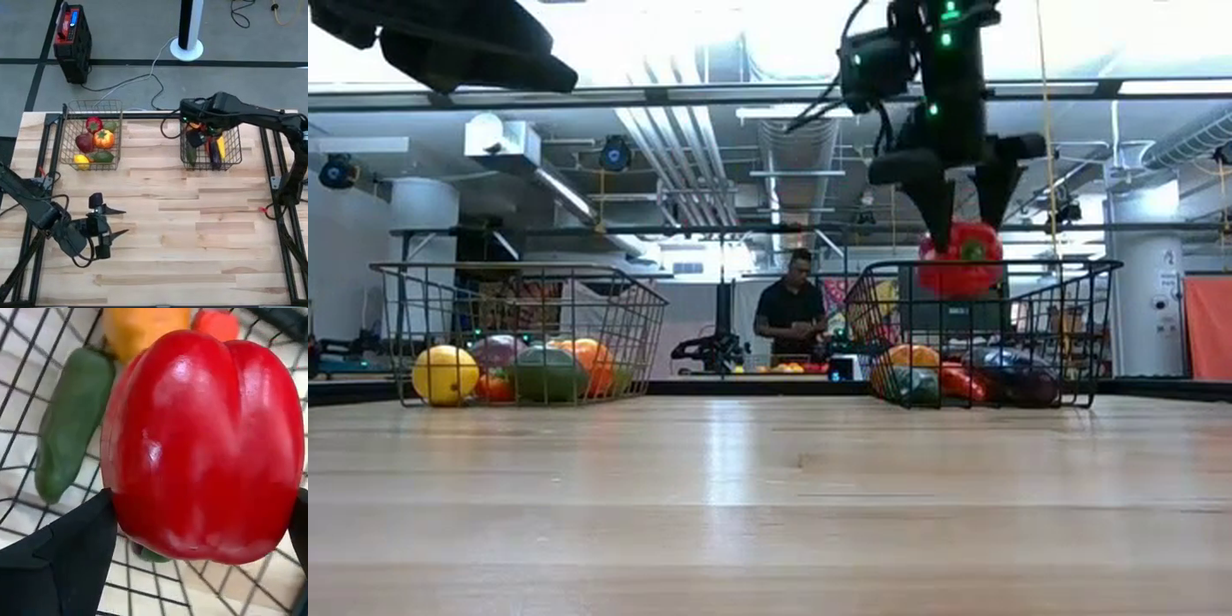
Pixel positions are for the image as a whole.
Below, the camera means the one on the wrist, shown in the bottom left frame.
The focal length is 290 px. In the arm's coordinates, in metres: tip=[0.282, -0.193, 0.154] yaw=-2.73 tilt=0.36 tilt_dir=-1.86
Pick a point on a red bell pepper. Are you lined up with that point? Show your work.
Red bell pepper: pixel (204, 449)
Going straight down, the gripper lands at: (209, 503)
Error right in the picture ≈ -0.009 m
Error up in the picture ≈ 0.021 m
Picture right, in the arm's axes = (cos(yaw), sin(yaw)) = (cos(-2.73), sin(-2.73)) = (-0.916, -0.400)
Picture up, in the arm's axes = (-sin(yaw), cos(yaw)) = (0.400, -0.916)
Move = error right × picture right + error up × picture up = -0.009 × (-0.916, -0.400) + 0.021 × (0.400, -0.916) = (0.017, -0.016) m
Goal = tip + move = (0.282, -0.193) + (0.017, -0.016) = (0.299, -0.209) m
Length of the move = √(0.017² + (-0.016)²) = 0.023 m
Lined up (within 0.02 m)? 0.023 ≥ 0.02, so no
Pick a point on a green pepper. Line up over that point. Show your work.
Green pepper: pixel (69, 422)
Going straight down, the gripper lands at: (209, 503)
Error right in the picture ≈ -0.067 m
Error up in the picture ≈ 0.032 m
Picture right, in the arm's axes = (cos(yaw), sin(yaw)) = (cos(-2.73), sin(-2.73)) = (-0.916, -0.400)
Picture up, in the arm's axes = (-sin(yaw), cos(yaw)) = (0.400, -0.916)
Move = error right × picture right + error up × picture up = -0.067 × (-0.916, -0.400) + 0.032 × (0.400, -0.916) = (0.074, -0.003) m
Goal = tip + move = (0.282, -0.193) + (0.074, -0.003) = (0.356, -0.196) m
Length of the move = √(0.074² + (-0.003)²) = 0.074 m
Already lined up (within 0.02 m)? 0.074 ≥ 0.02, so no
